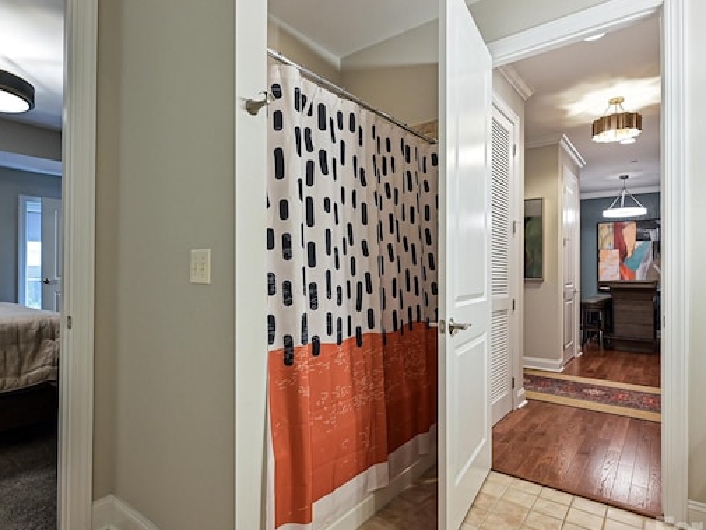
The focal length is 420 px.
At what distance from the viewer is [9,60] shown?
11.1ft

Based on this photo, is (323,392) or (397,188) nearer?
(323,392)

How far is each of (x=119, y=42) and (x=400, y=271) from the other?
168cm

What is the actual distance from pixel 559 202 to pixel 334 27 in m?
3.23

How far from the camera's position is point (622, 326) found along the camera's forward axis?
6.01m

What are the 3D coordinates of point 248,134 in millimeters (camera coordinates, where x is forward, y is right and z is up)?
(1340, -333, 413)

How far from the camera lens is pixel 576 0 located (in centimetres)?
214

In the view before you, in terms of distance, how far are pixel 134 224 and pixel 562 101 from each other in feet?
12.2

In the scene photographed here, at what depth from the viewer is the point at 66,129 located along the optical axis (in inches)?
67.9

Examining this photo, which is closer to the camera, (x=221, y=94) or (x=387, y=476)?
(x=221, y=94)

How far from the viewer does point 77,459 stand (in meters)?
1.74

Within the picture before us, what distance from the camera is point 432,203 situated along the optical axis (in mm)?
2585

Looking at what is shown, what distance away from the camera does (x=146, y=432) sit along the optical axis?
1.66 m

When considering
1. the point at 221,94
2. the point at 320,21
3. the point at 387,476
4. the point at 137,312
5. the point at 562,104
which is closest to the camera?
the point at 221,94

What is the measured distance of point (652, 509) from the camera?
1.99 m

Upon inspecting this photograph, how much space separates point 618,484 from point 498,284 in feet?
4.56

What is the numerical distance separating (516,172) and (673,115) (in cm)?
156

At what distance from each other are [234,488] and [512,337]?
8.68 feet

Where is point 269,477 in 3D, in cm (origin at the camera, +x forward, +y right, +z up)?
(141, -28, -71)

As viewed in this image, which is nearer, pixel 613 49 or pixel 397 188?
pixel 397 188

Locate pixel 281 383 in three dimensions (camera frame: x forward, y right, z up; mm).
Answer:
(1526, -257, -429)

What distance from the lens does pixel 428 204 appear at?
101 inches

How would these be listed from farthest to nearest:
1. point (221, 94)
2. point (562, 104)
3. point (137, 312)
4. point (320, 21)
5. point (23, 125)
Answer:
point (23, 125), point (562, 104), point (320, 21), point (137, 312), point (221, 94)
